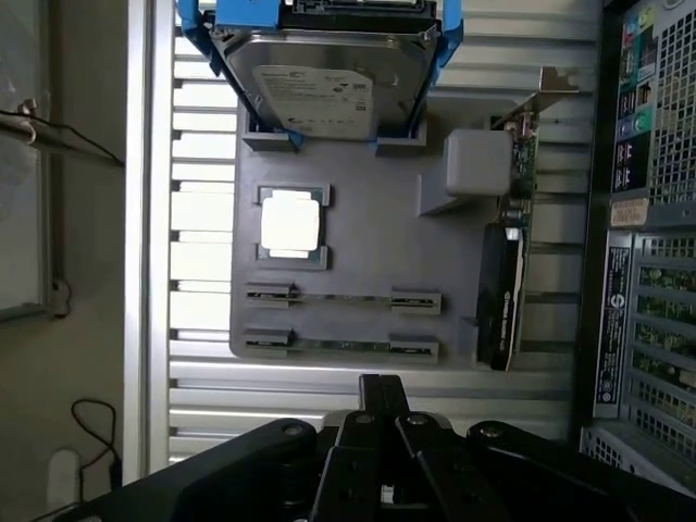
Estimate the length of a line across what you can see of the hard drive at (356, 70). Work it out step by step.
Actual span ≈ 11.1 cm
Edges: (213, 70), (439, 70)
Apparent span = 439 - 213 = 226 px
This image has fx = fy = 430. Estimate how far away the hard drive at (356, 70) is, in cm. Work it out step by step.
Distance = focal length · actual span / apparent span = 430 · 11.1 / 226 = 21.1 cm
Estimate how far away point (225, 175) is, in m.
0.34
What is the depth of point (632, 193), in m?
0.29
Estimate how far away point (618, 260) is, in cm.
31.1
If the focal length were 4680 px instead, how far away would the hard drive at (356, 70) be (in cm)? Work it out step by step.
Distance = focal length · actual span / apparent span = 4680 · 11.1 / 226 = 229.9 cm
